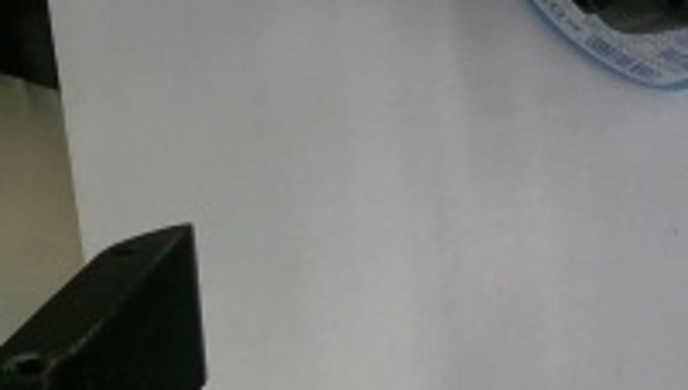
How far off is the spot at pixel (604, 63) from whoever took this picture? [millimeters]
241
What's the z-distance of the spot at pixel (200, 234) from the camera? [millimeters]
255
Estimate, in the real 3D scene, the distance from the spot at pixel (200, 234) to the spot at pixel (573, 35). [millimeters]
138
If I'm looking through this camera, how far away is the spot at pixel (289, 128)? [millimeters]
254
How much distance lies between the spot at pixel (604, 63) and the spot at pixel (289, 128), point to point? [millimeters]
107
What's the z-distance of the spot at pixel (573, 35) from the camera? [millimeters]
233
